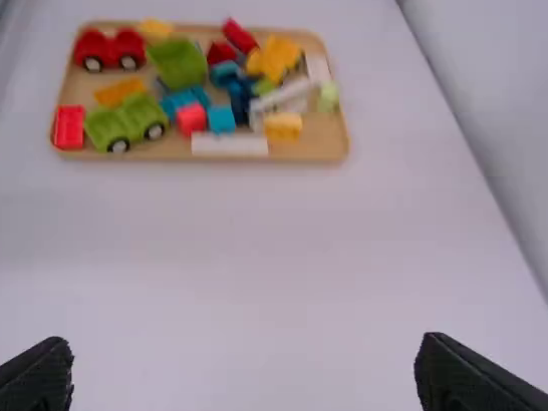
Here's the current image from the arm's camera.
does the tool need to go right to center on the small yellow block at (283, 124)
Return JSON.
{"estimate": true}
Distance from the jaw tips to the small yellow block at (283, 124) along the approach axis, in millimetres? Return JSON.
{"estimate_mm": 421}
